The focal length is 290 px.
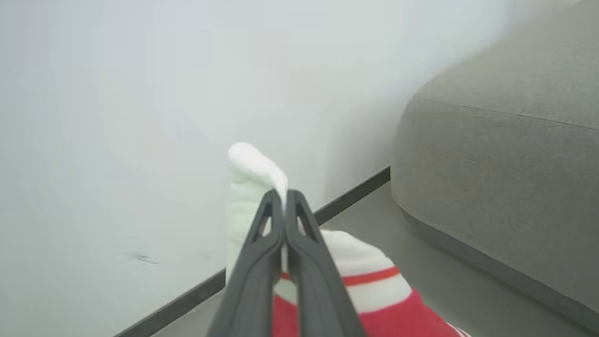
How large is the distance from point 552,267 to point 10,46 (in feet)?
2.559

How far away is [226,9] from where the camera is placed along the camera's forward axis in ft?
1.559

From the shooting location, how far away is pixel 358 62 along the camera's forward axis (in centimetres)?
66.1

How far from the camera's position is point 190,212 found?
1.844 feet

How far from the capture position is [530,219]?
383 mm

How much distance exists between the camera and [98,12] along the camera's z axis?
1.265 ft

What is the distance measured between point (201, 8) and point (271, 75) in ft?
0.535

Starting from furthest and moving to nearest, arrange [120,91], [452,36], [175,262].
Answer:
[452,36] > [175,262] > [120,91]

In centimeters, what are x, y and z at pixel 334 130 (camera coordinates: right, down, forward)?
(8.3, -9.1, 69.7)

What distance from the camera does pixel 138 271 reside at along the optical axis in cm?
54.0

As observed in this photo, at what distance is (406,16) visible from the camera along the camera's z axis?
0.687 m

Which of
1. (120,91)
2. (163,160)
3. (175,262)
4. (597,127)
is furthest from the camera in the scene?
(175,262)

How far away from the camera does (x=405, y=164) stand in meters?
0.545

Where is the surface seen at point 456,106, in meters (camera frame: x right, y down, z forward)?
(0.237, -0.094, 0.441)

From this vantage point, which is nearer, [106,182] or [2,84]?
[2,84]

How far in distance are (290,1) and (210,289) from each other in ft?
2.044

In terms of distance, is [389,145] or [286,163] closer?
[286,163]

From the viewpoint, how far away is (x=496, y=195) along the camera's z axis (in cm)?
41.2

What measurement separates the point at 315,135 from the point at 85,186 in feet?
1.497

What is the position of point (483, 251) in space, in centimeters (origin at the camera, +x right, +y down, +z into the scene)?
(30.8, 13.9, 47.8)

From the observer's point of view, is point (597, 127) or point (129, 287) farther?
point (129, 287)

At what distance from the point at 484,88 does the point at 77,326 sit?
0.810 meters

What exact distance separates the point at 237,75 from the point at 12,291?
1.722 ft
